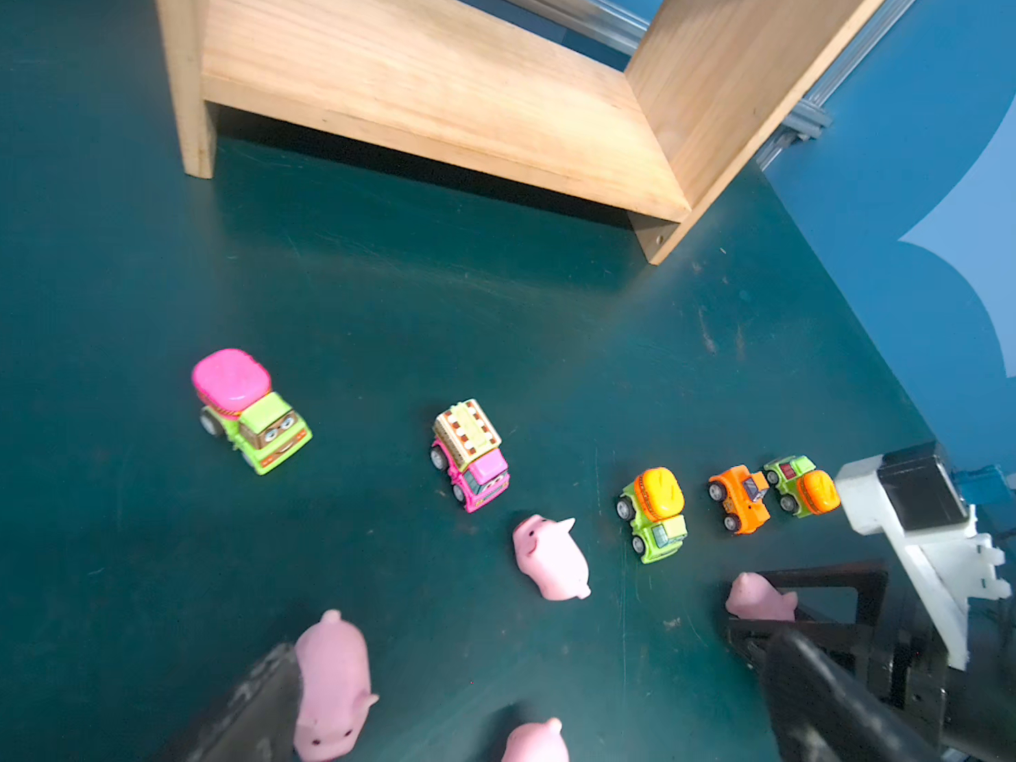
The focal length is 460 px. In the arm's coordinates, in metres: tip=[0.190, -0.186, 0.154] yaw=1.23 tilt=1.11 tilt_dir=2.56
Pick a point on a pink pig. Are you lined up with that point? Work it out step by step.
Pink pig: pixel (550, 560)
Spot straight below the gripper: (376, 700)
Offset right in the image ≈ 0.074 m
Offset up in the image ≈ 0.058 m
Image right, in the arm's axes = (cos(yaw), sin(yaw)) = (cos(1.23), sin(1.23)) = (0.334, 0.942)
Image up, in the arm's axes = (-sin(yaw), cos(yaw)) = (-0.942, 0.334)
Move = offset right * image right + offset up * image up = 0.074 * (0.334, 0.942) + 0.058 * (-0.942, 0.334) = (-0.030, 0.089) m
Target = tip + move = (0.190, -0.186) + (-0.030, 0.089) = (0.160, -0.097) m
Distance to move = sqrt((-0.030)^2 + 0.089^2) = 0.094 m
Lined up (within 0.02 m)? 0.094 >= 0.02, so no
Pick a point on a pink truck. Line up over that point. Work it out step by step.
Pink truck: pixel (464, 451)
Spot straight below the gripper: (376, 700)
Offset right in the image ≈ 0.020 m
Offset up in the image ≈ 0.102 m
Image right, in the arm's axes = (cos(yaw), sin(yaw)) = (cos(1.23), sin(1.23)) = (0.334, 0.942)
Image up, in the arm's axes = (-sin(yaw), cos(yaw)) = (-0.942, 0.334)
Move = offset right * image right + offset up * image up = 0.020 * (0.334, 0.942) + 0.102 * (-0.942, 0.334) = (-0.089, 0.053) m
Target = tip + move = (0.190, -0.186) + (-0.089, 0.053) = (0.101, -0.133) m
Distance to move = sqrt((-0.089)^2 + 0.053^2) = 0.104 m
Lined up before the move (within 0.02 m)? 0.104 >= 0.02, so no
